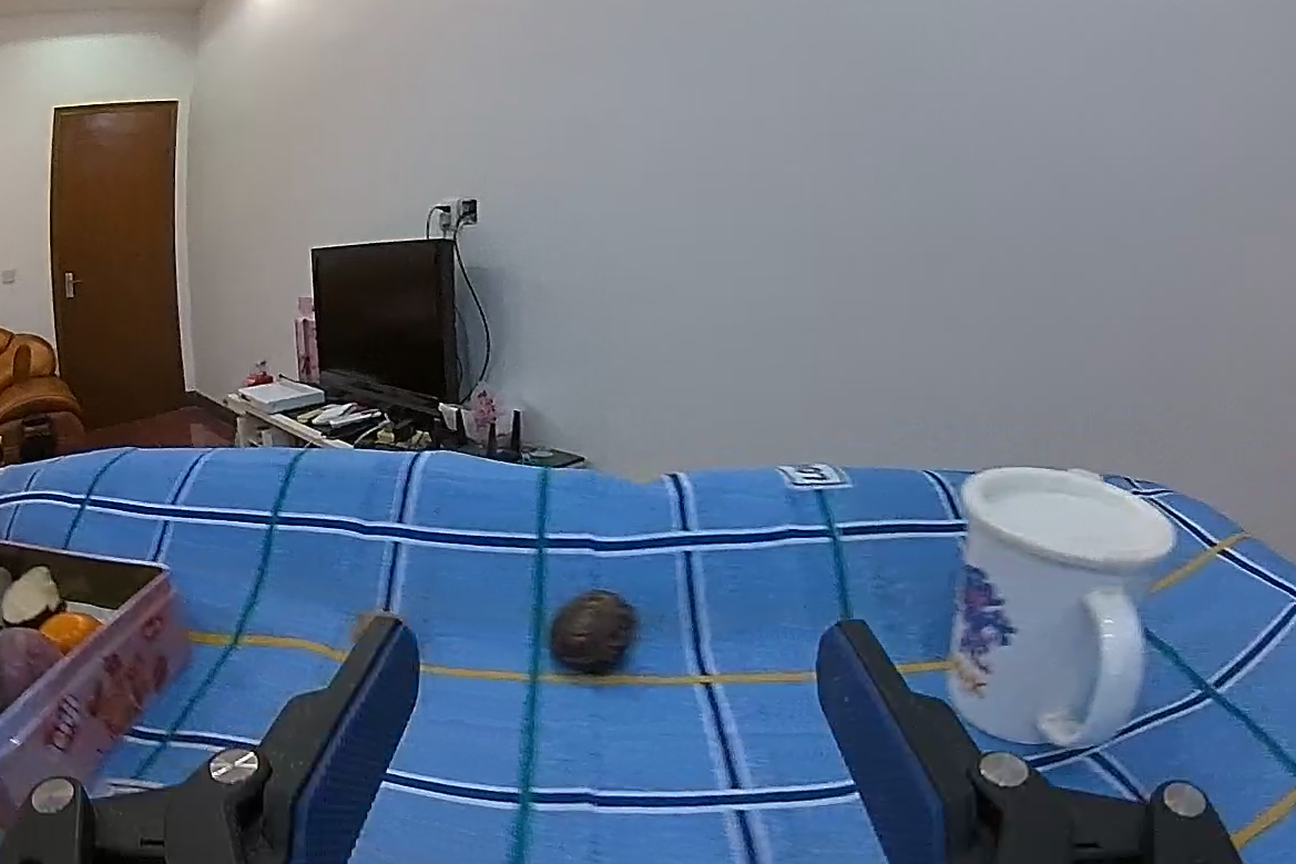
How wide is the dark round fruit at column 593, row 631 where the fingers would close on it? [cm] I'd put it at 4.1 centimeters.
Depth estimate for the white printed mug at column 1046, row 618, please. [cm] Close to 21.5 centimeters.
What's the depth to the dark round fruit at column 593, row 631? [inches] Depth: 11.7 inches.
